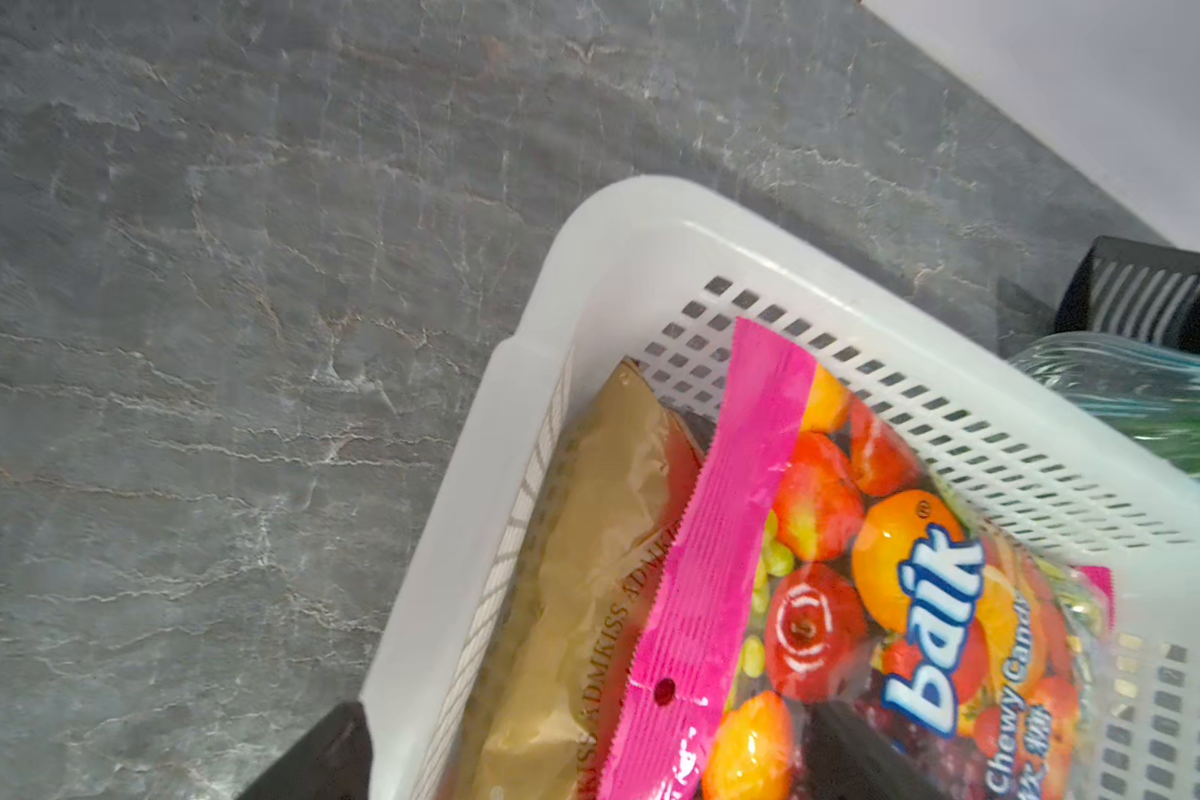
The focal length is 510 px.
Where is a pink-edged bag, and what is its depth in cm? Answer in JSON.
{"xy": [714, 583], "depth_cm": 15.7}
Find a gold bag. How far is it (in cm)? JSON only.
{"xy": [581, 559], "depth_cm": 18.1}
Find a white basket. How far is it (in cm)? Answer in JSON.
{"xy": [635, 227], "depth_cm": 13.9}
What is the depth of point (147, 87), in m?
0.20
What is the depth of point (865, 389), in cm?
18.7
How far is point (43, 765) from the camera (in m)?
0.17
